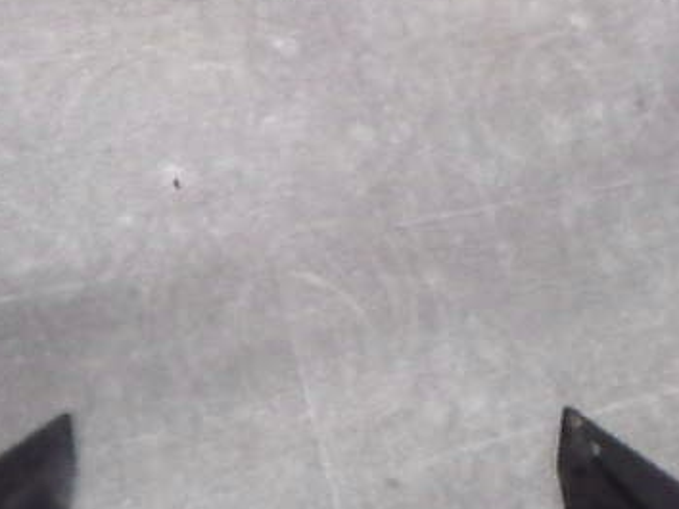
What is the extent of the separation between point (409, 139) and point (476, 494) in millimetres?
129

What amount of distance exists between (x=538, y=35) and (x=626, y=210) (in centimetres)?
7.9

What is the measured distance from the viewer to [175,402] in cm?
27.5

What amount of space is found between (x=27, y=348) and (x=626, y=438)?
20.6 centimetres

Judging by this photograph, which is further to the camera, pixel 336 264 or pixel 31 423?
pixel 336 264

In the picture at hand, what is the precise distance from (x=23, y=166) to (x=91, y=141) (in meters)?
0.023

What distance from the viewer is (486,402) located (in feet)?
0.997

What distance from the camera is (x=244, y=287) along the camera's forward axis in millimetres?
292

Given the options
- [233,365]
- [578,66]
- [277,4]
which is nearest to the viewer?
[233,365]

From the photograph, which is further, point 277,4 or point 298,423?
point 277,4

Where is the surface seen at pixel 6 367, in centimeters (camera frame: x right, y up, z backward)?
(-10.1, -3.4, -26.4)

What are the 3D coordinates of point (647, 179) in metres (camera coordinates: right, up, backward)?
(0.122, 0.030, -0.349)

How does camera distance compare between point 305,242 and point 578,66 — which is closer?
point 305,242

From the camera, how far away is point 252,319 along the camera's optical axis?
0.290m

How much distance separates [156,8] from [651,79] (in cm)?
20.3

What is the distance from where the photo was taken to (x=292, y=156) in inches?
12.25

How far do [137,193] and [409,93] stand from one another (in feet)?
0.365

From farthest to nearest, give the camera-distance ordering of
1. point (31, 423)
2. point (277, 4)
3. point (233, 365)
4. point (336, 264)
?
point (277, 4) → point (336, 264) → point (233, 365) → point (31, 423)

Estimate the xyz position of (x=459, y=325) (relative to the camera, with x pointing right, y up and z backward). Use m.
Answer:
(0.042, -0.025, -0.310)

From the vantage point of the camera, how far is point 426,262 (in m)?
0.313

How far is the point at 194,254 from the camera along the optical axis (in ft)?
0.954

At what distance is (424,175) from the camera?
324 millimetres

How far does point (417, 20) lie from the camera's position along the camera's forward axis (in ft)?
1.124
